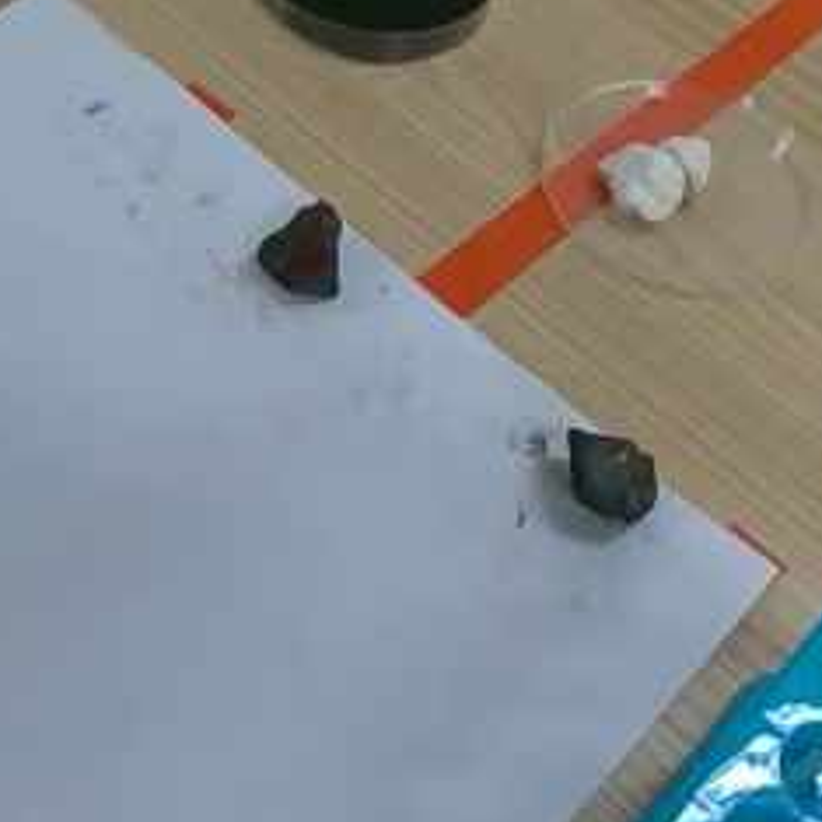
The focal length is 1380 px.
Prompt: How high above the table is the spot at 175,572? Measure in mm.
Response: 0

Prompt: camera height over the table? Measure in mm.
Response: 323

